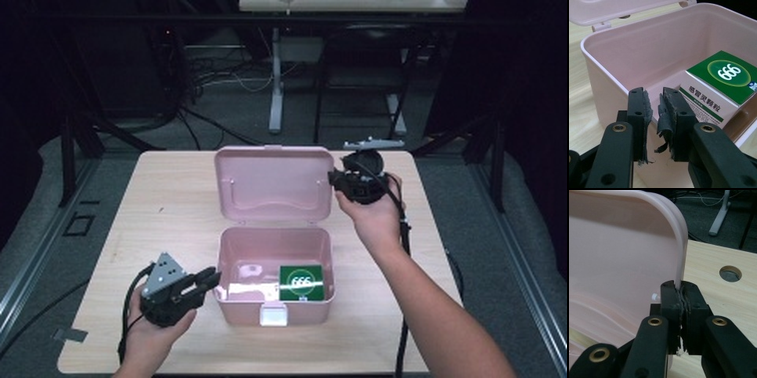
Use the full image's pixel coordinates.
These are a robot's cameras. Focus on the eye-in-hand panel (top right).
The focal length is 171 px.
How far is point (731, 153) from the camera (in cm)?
5.7
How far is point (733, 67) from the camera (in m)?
0.225
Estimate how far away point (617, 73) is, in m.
0.226
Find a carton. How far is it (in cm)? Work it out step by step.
Position in the image: (723, 84)
Edge pixels: (698, 63), (742, 105)
Apparent span = sqrt((742 - 698)^2 + (105 - 63)^2) = 61 px
Actual span: about 7.6 cm
Depth = focal length * actual span / apparent span = 171 * 7.6 / 61 = 21.3 cm
